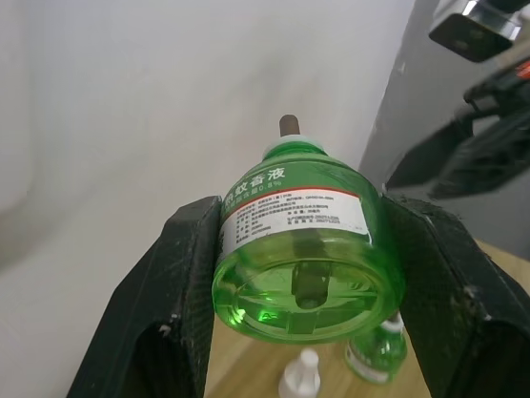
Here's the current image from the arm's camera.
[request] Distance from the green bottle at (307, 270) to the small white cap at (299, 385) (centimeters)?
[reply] Best guess: 22.6 centimeters.
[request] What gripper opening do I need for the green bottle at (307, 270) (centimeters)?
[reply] Close to 4.6 centimeters.
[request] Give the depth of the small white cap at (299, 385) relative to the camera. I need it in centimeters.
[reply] 26.0 centimeters from the camera.
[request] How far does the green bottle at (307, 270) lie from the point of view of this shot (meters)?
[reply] Roughly 0.075 meters.
